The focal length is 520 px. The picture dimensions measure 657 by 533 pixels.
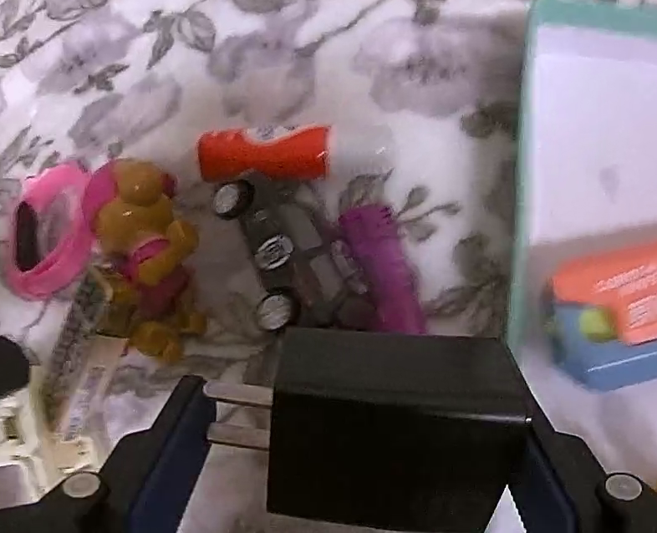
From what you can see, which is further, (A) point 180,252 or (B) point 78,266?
(B) point 78,266

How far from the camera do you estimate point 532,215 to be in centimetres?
17.1

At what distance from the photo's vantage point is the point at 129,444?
0.294 ft

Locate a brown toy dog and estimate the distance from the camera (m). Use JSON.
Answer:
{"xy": [149, 245], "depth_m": 0.180}

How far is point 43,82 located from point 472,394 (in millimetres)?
309

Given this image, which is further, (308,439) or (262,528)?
(262,528)

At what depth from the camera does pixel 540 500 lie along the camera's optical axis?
0.269 feet

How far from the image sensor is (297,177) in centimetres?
18.9

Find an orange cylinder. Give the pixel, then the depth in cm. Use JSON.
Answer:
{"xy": [262, 154], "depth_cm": 18.4}

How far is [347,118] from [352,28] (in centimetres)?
5.1

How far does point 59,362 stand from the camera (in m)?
0.165

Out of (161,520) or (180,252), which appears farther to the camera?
(180,252)

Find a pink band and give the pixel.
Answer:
[49,235]

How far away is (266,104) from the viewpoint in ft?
0.718

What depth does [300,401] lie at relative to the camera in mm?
95

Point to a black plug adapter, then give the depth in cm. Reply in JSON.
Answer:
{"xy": [395, 433], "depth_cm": 9.4}

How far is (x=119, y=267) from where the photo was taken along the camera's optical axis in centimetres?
18.0

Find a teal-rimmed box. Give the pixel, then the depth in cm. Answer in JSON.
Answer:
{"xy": [524, 160], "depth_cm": 15.1}

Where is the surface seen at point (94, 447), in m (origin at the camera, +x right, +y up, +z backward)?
(-0.094, -0.073, -0.183)

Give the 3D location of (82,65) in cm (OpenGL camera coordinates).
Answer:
(-15.0, 12.0, -26.8)

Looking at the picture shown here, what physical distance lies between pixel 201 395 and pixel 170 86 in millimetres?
184

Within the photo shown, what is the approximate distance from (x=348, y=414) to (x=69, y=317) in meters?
0.120

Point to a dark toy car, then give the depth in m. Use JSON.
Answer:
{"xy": [275, 247], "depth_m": 0.158}
